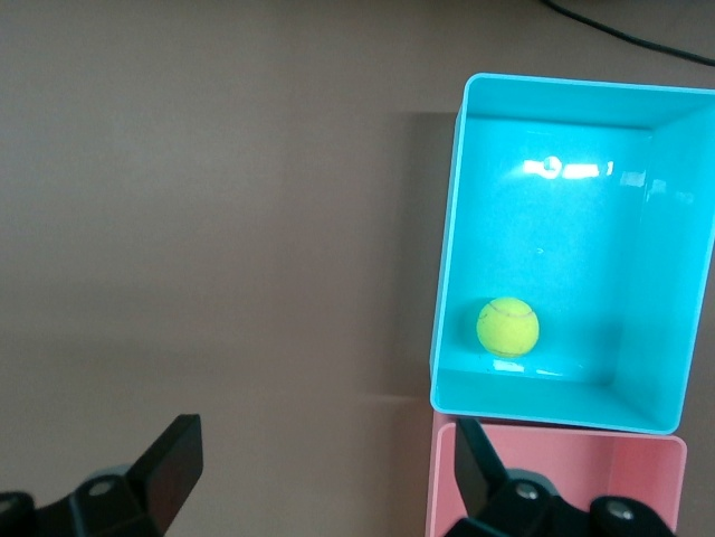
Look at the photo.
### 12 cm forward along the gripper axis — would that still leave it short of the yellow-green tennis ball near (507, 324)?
Yes

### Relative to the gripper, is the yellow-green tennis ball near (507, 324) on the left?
No

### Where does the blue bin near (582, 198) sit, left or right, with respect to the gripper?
Right

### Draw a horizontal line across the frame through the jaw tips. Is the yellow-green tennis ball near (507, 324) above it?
Yes

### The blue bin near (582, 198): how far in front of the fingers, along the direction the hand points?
About 33.0 cm

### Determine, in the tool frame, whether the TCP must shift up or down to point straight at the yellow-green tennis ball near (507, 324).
Down

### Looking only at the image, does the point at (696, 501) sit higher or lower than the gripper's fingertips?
Lower

